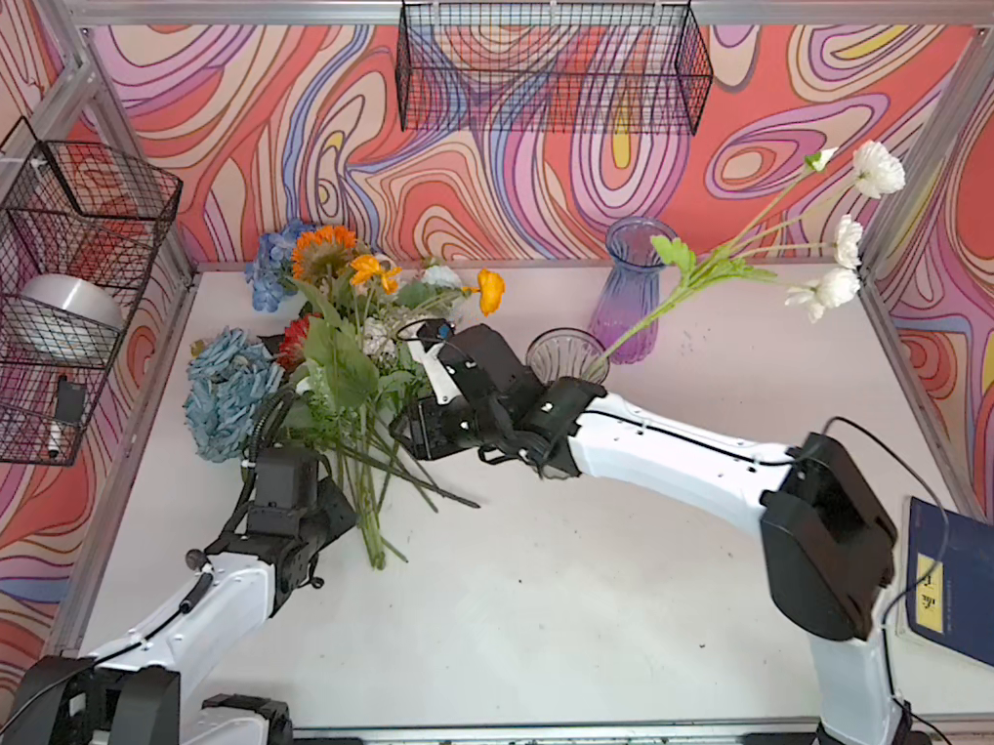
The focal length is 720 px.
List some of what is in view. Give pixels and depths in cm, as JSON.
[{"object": "white flower spray stem", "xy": [880, 173], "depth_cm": 70.2}, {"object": "yellow orange poppy stem", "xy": [490, 287], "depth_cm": 105.1}, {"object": "orange gerbera flower stem", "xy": [316, 252], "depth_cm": 99.4}, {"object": "dusty blue rose bunch", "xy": [230, 382], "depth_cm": 91.1}, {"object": "silver tape roll", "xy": [59, 316], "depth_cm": 70.8}, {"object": "blue hydrangea flower stem", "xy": [269, 272], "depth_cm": 112.6}]
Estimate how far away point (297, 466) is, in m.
0.712
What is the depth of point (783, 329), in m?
1.156
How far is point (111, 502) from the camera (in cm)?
99.4
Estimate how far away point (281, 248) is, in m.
1.086
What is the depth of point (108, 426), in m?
1.032
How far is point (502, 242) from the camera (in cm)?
125.8
